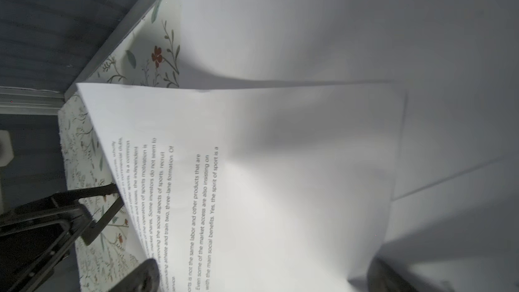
camera image wise should i go up or down to be aiming at the files at <266, 180> Up
What's the along-axis gap between the gripper tips and the files at <266, 180>? Report lengths in cm. Approximately 4.0 centimeters
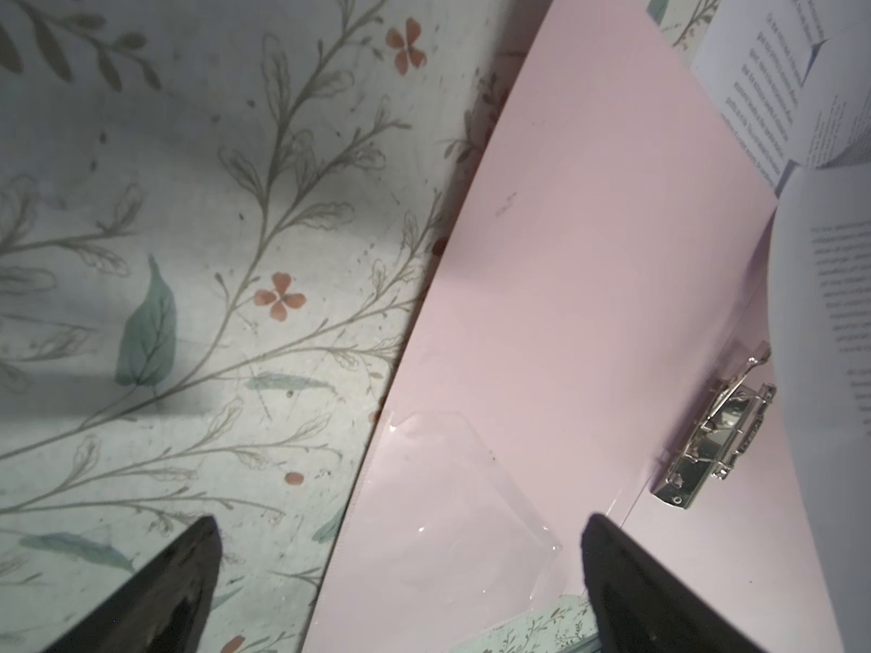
What's the along-axis gap between the gripper tips and the clip at <714, 447>? Report lengths in cm. Approximately 14.6 centimeters
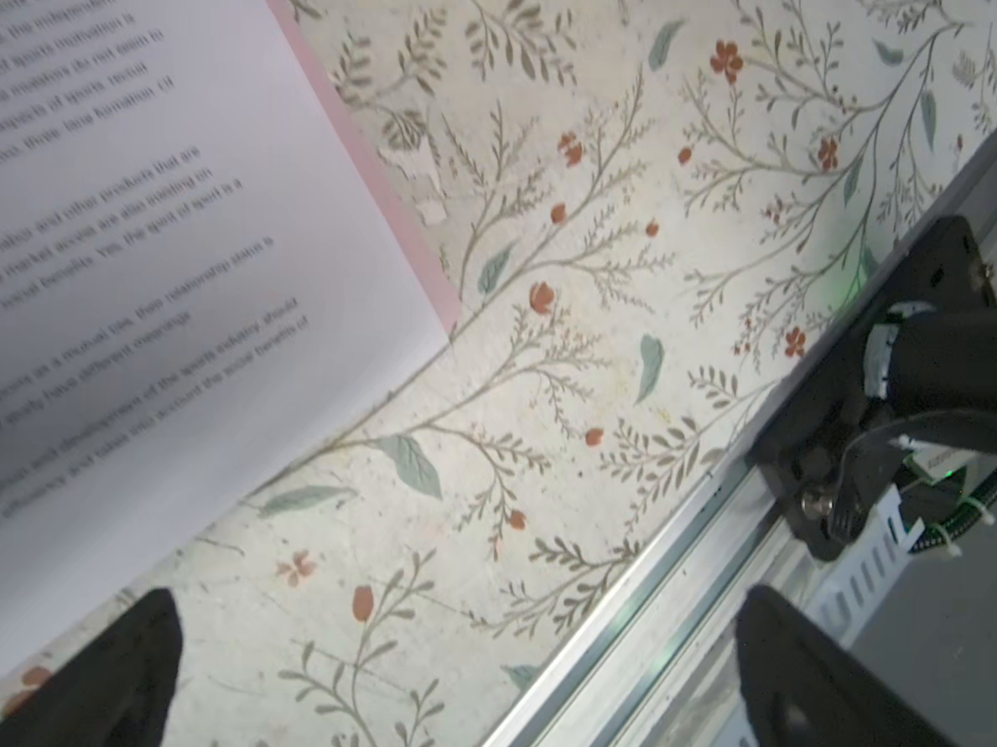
What's the along-axis gap between the gripper tips and the sheet at <0, 186>? Report lengths in cm. Approximately 8.5 centimeters
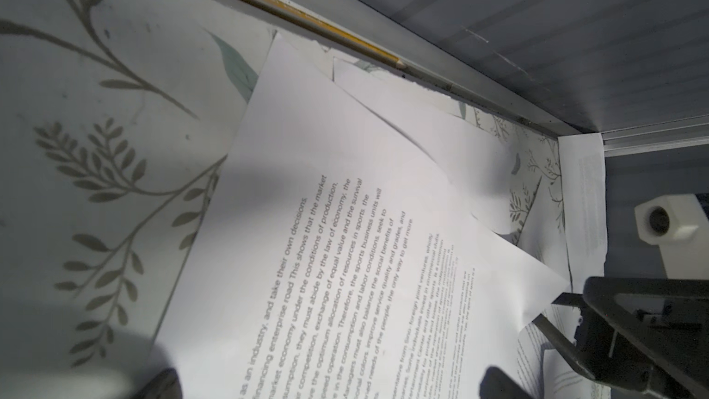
What's the along-axis gap between the gripper tips and the top sheet at <317, 266>? Report lengths in cm. Approximately 5.0 centimeters
